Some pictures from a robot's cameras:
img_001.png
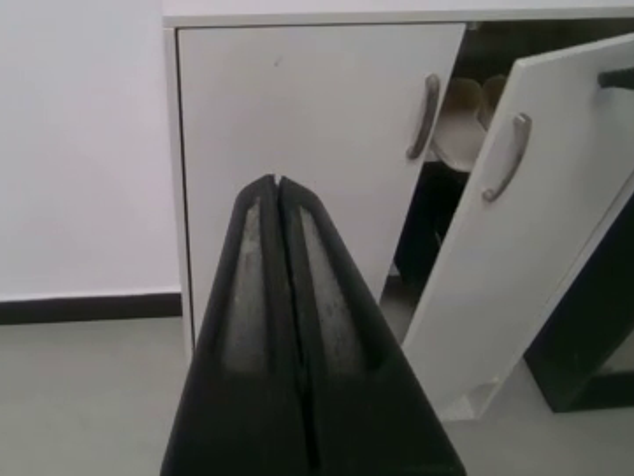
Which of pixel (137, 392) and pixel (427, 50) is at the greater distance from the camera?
Pixel (137, 392)
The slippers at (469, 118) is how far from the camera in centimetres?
83.9 centimetres
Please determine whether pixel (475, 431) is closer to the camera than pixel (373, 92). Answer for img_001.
No
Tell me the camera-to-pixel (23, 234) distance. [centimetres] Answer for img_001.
106.5 centimetres
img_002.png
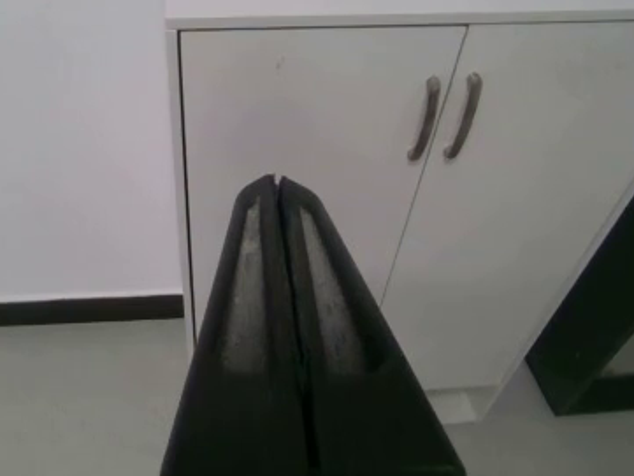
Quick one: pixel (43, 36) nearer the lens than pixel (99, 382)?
Yes
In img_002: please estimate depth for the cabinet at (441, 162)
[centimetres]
70.1 centimetres
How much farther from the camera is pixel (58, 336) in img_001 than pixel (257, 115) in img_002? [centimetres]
65.0 centimetres
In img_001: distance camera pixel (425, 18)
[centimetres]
55.6 centimetres
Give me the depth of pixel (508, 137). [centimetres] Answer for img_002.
69.2 centimetres
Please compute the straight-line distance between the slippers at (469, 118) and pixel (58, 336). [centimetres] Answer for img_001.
98.0 centimetres
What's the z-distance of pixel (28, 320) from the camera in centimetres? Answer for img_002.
123.3 centimetres
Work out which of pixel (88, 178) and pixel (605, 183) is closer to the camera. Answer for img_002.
Pixel (605, 183)
